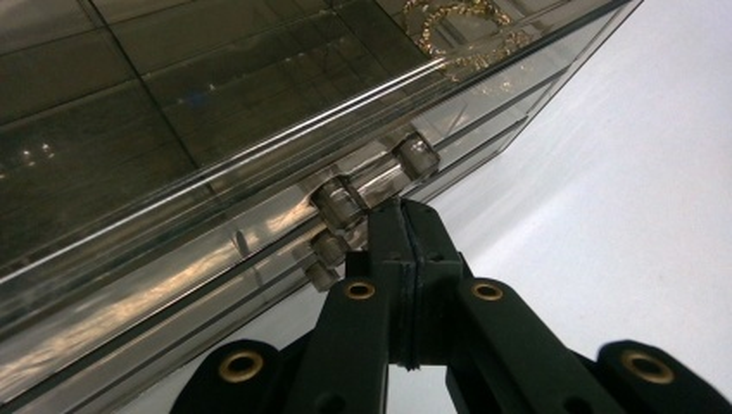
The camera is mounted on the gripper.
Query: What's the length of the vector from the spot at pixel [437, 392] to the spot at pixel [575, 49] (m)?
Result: Somewhere around 0.148 m.
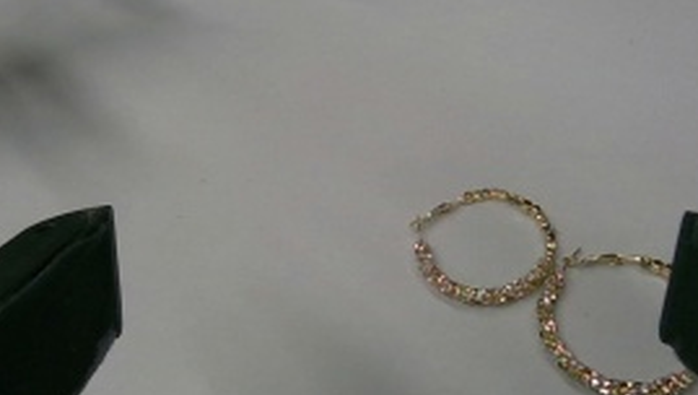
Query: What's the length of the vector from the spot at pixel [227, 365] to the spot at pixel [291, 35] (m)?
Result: Somewhere around 0.175 m.
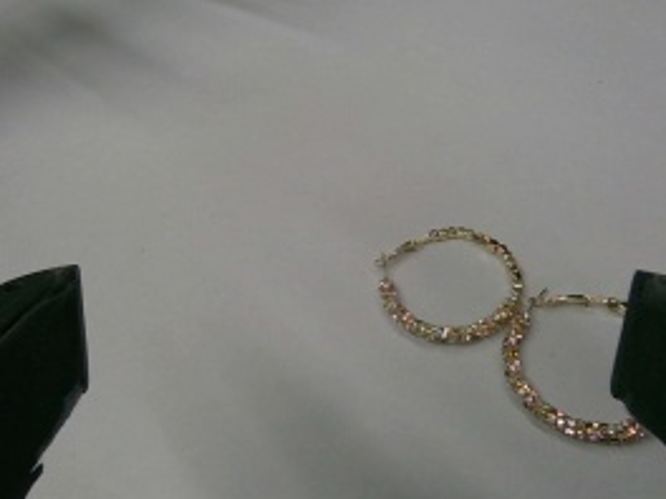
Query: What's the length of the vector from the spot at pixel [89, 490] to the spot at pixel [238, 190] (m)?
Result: Somewhere around 0.121 m.
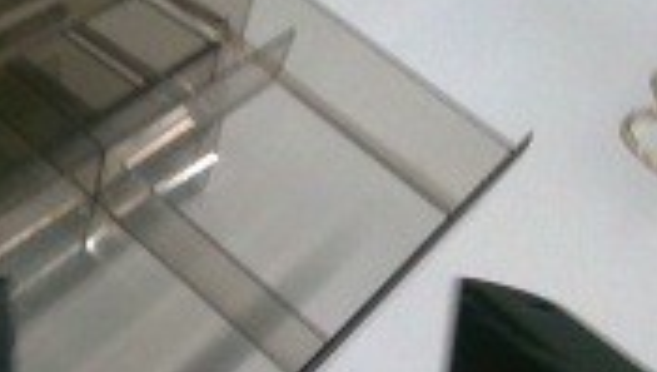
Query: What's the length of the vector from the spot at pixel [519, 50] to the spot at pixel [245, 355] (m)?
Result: Somewhere around 0.230 m.
